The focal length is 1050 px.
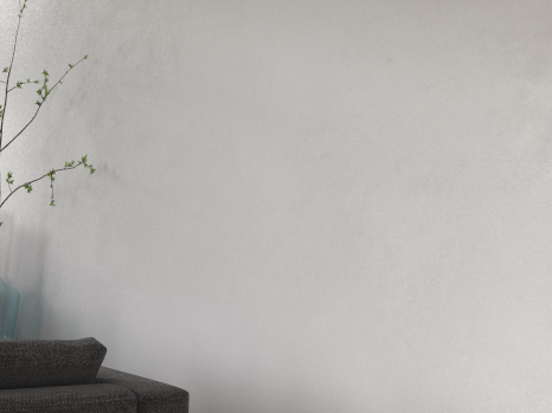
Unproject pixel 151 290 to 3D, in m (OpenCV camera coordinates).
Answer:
(-0.58, 0.39, 5.06)

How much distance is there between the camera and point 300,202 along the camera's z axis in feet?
14.6

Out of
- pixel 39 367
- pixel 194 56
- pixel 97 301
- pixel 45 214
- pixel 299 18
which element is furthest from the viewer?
pixel 45 214

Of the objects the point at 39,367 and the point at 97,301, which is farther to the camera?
the point at 97,301

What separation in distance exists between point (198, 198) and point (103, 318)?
2.82ft

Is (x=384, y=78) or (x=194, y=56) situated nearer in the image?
(x=384, y=78)

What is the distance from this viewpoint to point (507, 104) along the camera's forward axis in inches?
148

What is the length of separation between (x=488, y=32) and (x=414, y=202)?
28.0 inches

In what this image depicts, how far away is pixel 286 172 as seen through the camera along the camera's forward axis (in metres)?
4.51

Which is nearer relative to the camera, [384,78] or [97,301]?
[384,78]

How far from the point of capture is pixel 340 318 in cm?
423

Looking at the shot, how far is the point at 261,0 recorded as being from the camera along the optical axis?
4.71 metres

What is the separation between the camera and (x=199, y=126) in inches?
194

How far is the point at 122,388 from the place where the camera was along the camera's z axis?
3.33 metres

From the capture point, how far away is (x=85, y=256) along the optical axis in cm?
543

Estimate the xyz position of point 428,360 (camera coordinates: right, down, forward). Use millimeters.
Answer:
(569, 577, 3915)

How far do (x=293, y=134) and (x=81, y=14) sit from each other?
1.73 metres

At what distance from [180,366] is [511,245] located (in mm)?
1821

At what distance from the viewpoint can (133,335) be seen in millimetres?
5123

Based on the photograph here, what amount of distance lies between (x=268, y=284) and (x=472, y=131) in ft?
3.88

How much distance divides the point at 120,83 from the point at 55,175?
0.67 meters

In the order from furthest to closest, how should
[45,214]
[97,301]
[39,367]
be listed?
[45,214] → [97,301] → [39,367]

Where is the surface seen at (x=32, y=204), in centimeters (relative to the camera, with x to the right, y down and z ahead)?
(-129, -2, 580)
